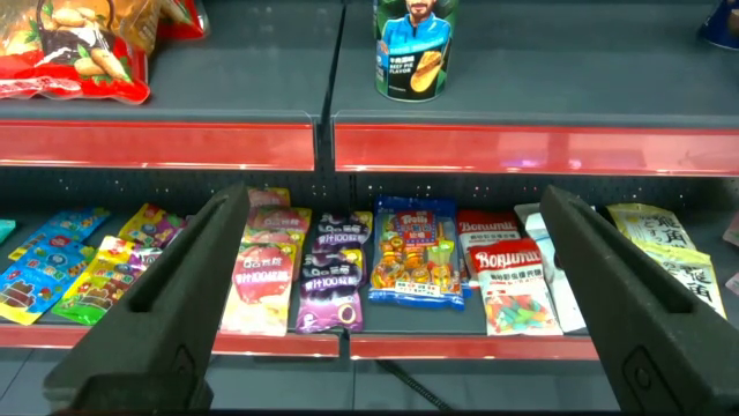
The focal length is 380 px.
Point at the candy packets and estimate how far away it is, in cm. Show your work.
Position in the image: (416, 254)
Edge pixels: (375, 249), (458, 255)
Apparent size = sqrt((458 - 375)^2 + (255 - 249)^2) = 83 px
Physical size: about 14.7 cm
Depth = focal length * physical size / apparent size = 380 * 14.7 / 83 = 67.3 cm
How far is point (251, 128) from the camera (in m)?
0.31
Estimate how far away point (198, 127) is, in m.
0.31
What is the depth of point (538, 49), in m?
0.41
